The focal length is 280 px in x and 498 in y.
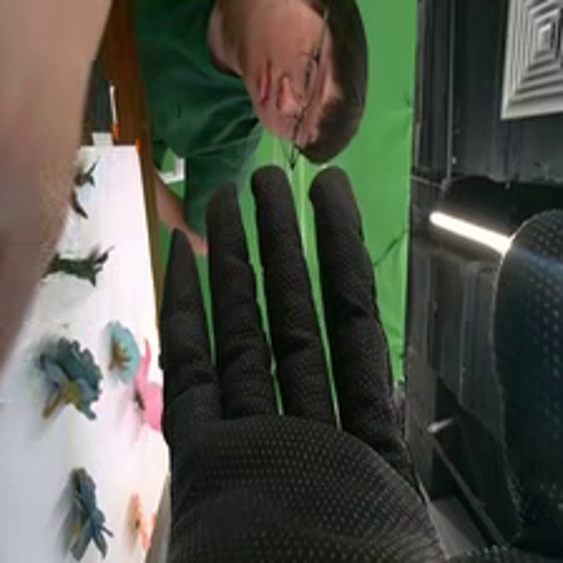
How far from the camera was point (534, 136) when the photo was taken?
1.851 meters

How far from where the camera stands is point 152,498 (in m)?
0.397

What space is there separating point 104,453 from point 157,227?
0.251 m

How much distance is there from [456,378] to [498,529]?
75.8cm

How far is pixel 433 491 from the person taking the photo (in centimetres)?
305.9

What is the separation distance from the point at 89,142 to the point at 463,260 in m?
2.730

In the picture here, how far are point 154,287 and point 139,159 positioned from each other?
11.4cm

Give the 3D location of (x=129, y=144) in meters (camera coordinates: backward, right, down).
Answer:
(-0.393, -0.216, -0.106)

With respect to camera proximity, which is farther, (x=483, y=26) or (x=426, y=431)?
(x=426, y=431)

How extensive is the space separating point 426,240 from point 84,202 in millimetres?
3035

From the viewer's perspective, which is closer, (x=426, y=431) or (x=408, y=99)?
(x=408, y=99)

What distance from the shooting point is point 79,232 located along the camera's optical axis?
269 mm

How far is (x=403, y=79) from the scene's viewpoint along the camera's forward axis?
1.548 m

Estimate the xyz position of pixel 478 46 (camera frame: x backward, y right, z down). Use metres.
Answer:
(-2.181, 1.508, -1.018)

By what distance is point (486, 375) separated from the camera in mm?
2251

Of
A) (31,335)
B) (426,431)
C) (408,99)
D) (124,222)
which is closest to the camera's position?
(31,335)

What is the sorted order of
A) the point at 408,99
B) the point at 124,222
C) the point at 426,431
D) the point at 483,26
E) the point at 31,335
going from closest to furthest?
the point at 31,335 < the point at 124,222 < the point at 408,99 < the point at 483,26 < the point at 426,431

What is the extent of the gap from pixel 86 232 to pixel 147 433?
7.29 inches

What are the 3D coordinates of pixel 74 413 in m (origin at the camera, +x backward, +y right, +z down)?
(-0.247, -0.185, 0.066)

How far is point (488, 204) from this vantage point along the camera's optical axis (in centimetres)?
223.5

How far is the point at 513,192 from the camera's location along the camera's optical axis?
204.8cm

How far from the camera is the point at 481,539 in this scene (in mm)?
2689

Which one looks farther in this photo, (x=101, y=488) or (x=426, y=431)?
(x=426, y=431)
